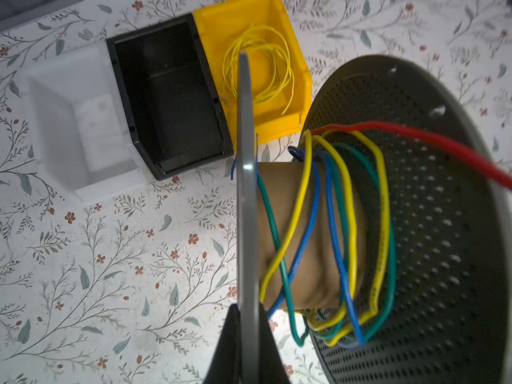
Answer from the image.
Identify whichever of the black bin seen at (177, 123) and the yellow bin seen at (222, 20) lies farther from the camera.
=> I think the black bin.
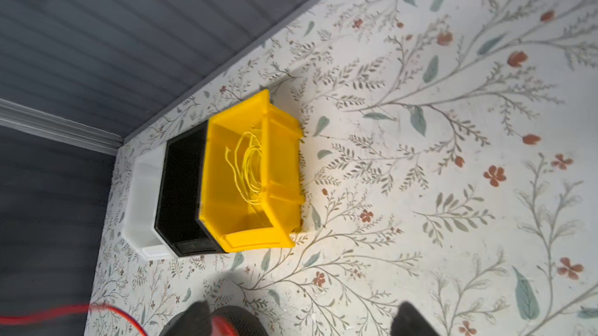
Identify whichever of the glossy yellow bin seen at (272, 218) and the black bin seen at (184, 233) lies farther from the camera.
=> I think the black bin.
